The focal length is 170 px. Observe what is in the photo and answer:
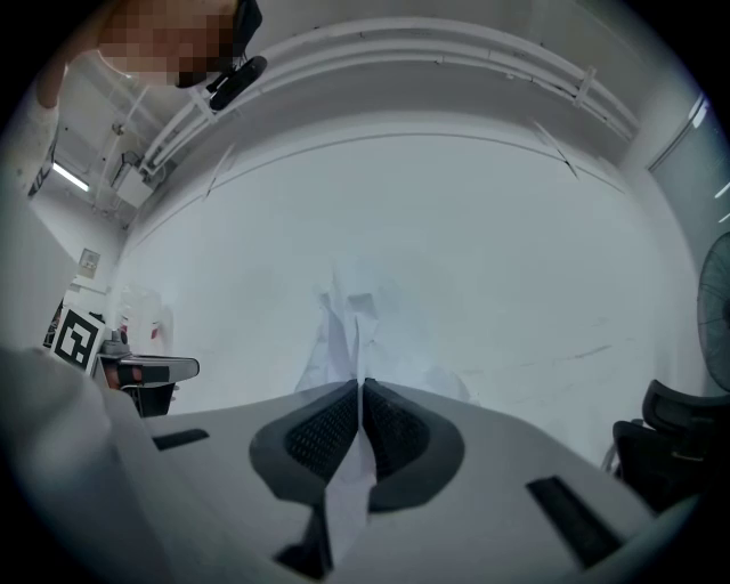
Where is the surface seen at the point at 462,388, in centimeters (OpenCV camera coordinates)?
(26.2, 25.6, 39.2)

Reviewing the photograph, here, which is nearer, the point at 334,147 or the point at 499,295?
the point at 499,295

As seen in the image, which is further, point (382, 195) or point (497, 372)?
point (382, 195)

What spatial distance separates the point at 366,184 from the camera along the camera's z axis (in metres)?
0.64

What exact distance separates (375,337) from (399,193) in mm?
534

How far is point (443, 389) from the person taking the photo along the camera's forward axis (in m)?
0.39

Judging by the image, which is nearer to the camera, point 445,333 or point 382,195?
point 445,333

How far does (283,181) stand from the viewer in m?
0.74

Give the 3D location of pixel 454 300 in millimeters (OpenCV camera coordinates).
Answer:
(259, 21, 465)

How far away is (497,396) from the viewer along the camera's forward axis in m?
0.37

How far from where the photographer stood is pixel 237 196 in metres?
0.79

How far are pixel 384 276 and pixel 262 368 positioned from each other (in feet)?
1.66

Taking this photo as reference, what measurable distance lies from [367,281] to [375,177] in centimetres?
47.0

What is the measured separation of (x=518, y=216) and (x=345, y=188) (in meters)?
0.70

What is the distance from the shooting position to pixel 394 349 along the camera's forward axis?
438mm

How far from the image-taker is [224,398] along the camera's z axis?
0.49 m

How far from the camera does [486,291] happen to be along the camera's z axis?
45.4cm
